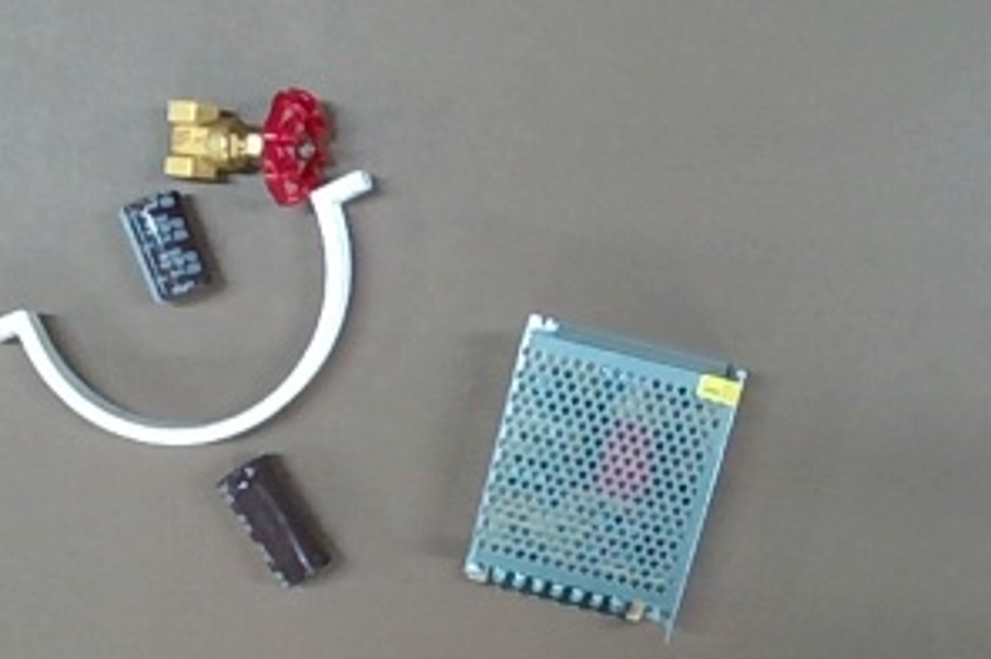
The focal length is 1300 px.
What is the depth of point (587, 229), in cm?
60.5
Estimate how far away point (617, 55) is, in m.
0.59
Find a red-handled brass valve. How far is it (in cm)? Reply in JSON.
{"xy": [256, 145], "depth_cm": 58.5}
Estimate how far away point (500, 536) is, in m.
0.60
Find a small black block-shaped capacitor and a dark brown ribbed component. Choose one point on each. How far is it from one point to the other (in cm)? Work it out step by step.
Small black block-shaped capacitor: pixel (172, 245), depth ~ 59.6 cm
Dark brown ribbed component: pixel (276, 520), depth ~ 61.9 cm
Difference across the image ~ 13.4 cm
Depth difference = 61.9 - 59.6 = 2.3 cm
Straight-line distance = sqrt(difference across the image**2 + depth difference**2) = sqrt(13.4**2 + 2.3**2) = 13.6 cm
